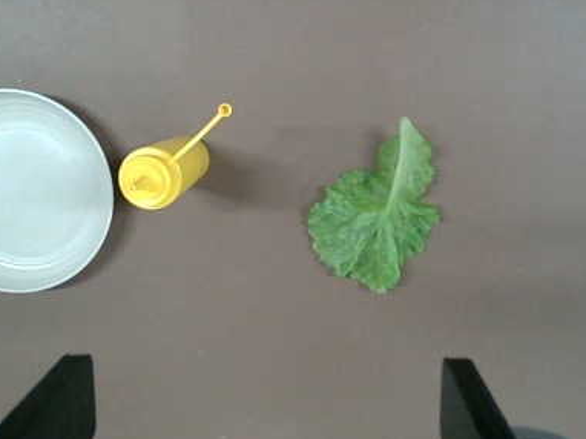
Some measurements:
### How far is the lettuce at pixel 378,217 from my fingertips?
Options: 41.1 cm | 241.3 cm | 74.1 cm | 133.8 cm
41.1 cm

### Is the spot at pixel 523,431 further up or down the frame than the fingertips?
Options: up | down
down

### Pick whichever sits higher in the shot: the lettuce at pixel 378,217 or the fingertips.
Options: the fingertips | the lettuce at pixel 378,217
the lettuce at pixel 378,217

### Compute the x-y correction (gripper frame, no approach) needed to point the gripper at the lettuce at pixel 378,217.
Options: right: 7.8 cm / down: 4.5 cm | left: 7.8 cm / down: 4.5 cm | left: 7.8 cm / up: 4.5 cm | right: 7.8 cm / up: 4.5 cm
right: 7.8 cm / down: 4.5 cm

